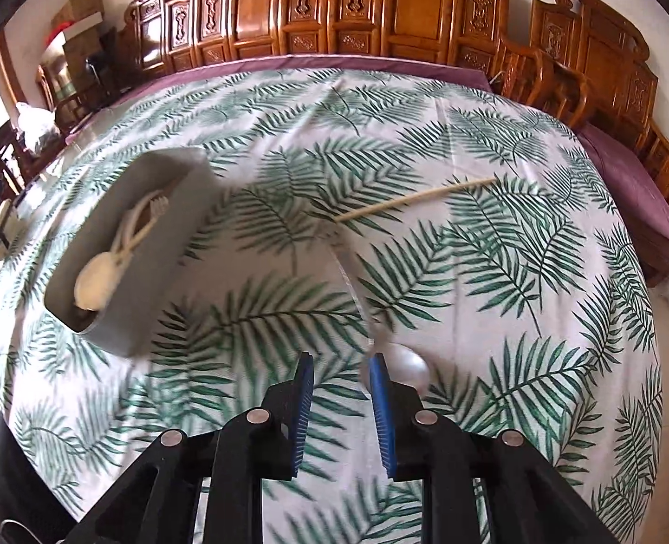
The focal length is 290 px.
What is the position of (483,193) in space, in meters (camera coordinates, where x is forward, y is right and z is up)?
(0.270, 0.159, 0.087)

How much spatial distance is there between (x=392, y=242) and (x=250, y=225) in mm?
129

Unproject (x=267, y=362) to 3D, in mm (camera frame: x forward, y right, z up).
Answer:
(186, -47, -61)

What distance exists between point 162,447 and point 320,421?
12.1 centimetres

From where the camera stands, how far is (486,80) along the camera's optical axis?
0.750m

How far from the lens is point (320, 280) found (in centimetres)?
21.9

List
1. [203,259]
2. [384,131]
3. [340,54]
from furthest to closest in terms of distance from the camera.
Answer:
[340,54], [384,131], [203,259]

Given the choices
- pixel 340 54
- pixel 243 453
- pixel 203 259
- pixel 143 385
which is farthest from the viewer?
pixel 340 54

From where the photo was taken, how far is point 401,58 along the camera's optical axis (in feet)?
2.908

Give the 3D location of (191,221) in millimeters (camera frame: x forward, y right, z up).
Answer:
(241, -134, 49)

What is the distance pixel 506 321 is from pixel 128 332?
11.74 inches

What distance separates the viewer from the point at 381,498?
0.436ft

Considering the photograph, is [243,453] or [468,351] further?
[468,351]

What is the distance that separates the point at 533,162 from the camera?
30.9 cm

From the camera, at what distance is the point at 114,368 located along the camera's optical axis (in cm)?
18.3

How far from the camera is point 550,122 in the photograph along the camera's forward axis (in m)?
0.399

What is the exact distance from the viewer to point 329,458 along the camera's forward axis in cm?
15.0

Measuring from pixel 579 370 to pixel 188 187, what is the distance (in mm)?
371

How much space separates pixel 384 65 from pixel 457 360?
1.021 metres

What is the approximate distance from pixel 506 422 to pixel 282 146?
36.0 centimetres

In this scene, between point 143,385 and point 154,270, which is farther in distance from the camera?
point 154,270

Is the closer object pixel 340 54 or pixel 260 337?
pixel 260 337

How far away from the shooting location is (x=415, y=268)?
0.221 meters
